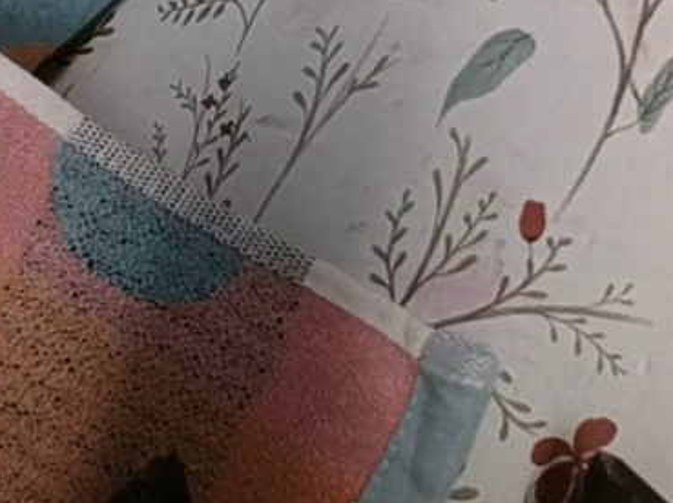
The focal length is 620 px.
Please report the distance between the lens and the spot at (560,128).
11.8 centimetres.
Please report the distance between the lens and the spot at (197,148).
14.7 centimetres.
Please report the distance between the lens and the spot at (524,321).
11.3 centimetres.
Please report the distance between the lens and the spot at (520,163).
11.9 centimetres.
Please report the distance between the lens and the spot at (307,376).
12.2 centimetres.
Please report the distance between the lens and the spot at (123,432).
12.0 centimetres.
